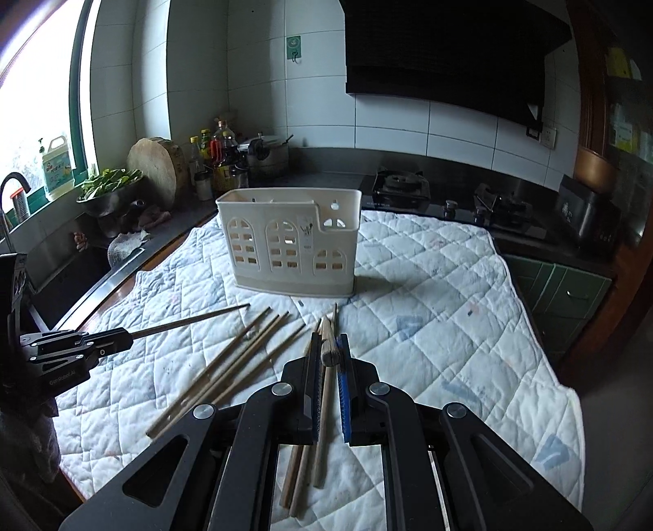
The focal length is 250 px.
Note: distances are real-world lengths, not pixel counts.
straight-line distance the point at 295,310 to the point at 317,124	100.2 cm
true distance the point at 276,96 to the point at 239,302	108.6 cm
the point at 202,208 behind the point at 239,302 (depth)	41.9 cm
the point at 445,377 camera depth	25.1 cm
farther from camera (the point at 276,96 vs the point at 152,435)	The point at 276,96
the point at 202,208–the point at 152,435 distance	76.5 cm
depth at the point at 295,310	34.6 cm
